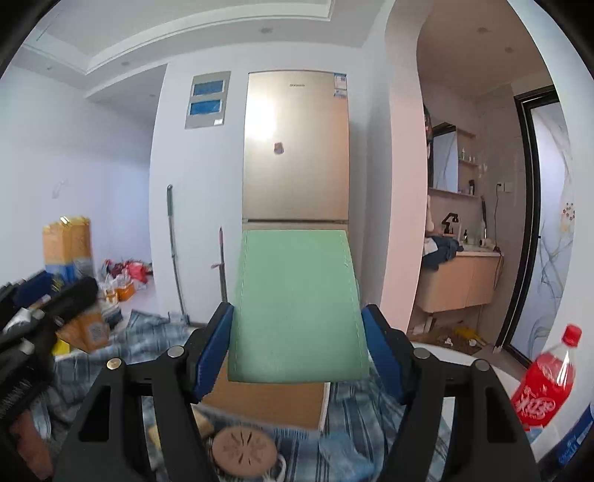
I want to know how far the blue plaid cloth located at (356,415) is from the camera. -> 28.1 centimetres
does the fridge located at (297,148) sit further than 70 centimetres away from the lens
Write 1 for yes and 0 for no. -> 1
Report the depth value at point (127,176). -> 253.1 centimetres
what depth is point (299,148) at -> 103.7 centimetres
